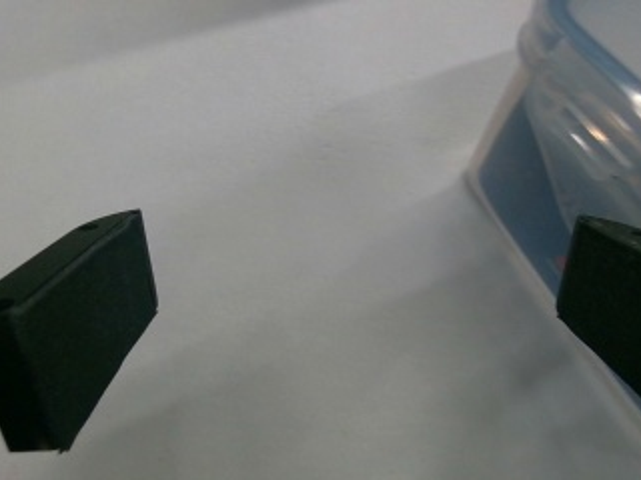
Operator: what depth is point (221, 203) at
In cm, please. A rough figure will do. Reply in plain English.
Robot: Along the camera's viewing axis, point (221, 203) is 15 centimeters out.
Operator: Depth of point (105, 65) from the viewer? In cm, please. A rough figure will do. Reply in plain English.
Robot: Looking through the camera, point (105, 65) is about 18 centimeters away.
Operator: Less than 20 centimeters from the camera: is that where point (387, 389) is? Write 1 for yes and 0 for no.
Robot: 1
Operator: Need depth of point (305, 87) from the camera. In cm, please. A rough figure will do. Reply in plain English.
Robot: Measured from the camera, point (305, 87) is 18 centimeters away.
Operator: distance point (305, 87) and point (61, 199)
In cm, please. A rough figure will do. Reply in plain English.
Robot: From point (305, 87) to point (61, 199) it is 10 centimeters.
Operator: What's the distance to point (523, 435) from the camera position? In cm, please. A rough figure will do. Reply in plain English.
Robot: The camera is separated from point (523, 435) by 12 centimeters.
